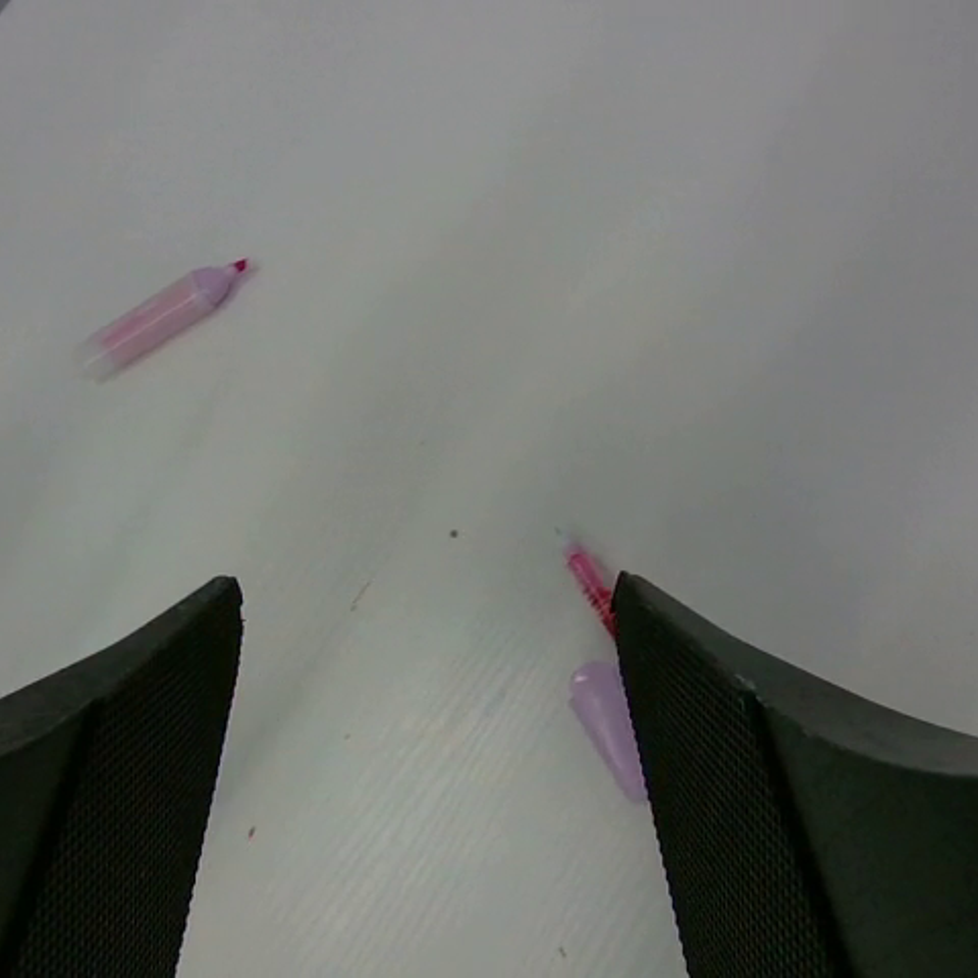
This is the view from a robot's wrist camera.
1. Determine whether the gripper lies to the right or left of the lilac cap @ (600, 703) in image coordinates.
left
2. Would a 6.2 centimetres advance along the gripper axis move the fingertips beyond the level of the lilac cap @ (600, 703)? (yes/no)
yes
